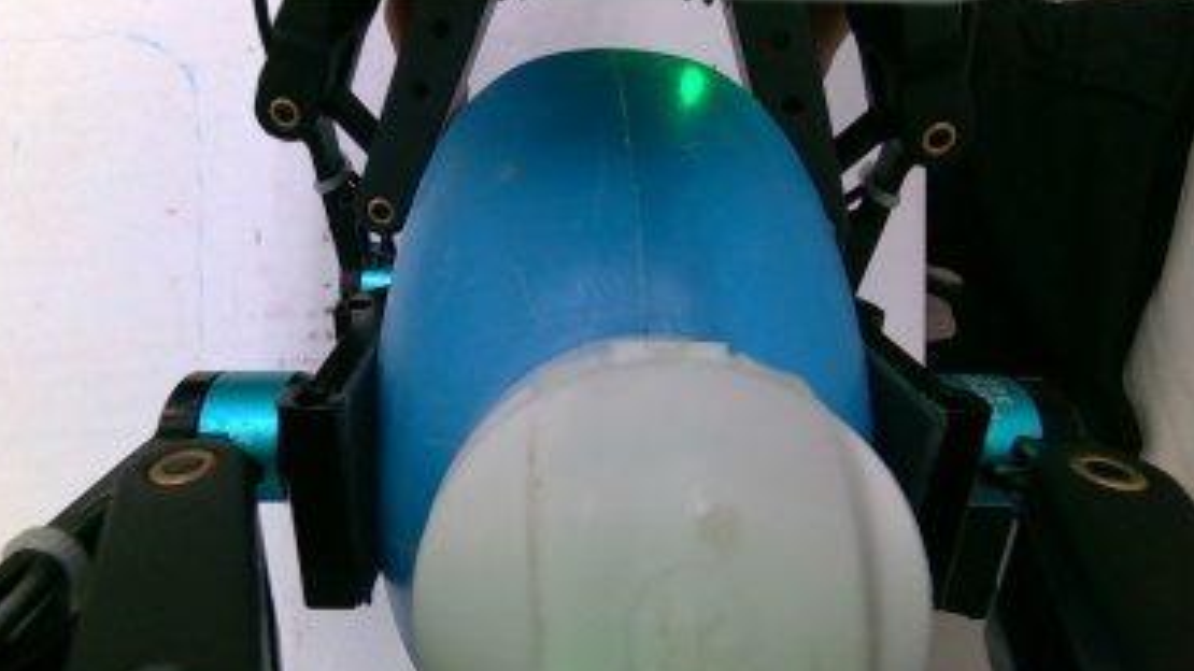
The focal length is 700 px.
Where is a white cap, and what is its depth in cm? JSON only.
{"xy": [672, 550], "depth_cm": 5.4}
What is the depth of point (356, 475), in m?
0.08
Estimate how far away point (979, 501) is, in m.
0.08
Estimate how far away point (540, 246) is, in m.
0.08
